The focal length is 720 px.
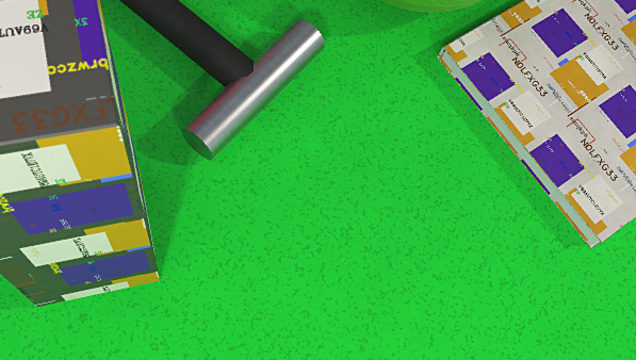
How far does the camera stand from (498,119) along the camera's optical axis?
491mm

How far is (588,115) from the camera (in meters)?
0.493

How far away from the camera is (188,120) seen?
46.6cm

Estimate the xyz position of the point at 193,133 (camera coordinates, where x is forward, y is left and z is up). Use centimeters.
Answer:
(43.6, 7.5, 2.8)

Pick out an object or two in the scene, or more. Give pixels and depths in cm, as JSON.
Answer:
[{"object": "box", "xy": [13, 119], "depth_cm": 22.2}, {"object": "hammer", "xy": [192, 36], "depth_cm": 46.1}, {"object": "book", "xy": [622, 76], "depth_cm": 50.9}]

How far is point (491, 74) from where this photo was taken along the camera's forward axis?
49.4 cm

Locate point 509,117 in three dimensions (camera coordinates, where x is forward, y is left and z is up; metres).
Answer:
(0.484, -0.129, 0.042)

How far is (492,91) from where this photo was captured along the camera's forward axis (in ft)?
1.606

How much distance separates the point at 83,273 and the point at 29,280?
1.03 inches

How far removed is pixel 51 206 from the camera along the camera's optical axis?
27.5 cm

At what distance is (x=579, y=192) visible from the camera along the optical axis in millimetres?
471

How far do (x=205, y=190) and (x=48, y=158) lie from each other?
0.216m

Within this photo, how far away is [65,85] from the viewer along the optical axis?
0.229 meters

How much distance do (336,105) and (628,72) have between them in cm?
21.1
